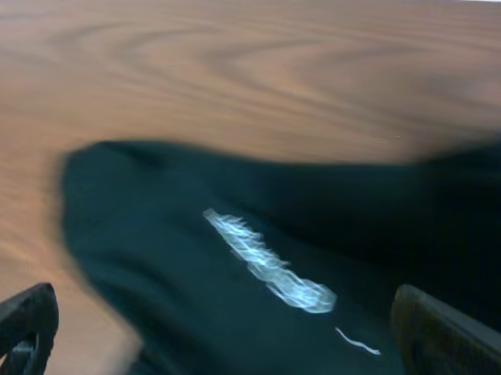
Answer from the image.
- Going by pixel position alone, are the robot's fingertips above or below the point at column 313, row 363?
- above
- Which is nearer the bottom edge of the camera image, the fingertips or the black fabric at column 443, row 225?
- the fingertips
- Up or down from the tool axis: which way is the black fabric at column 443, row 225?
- down
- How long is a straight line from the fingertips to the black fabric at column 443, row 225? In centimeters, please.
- ~22.1 centimeters
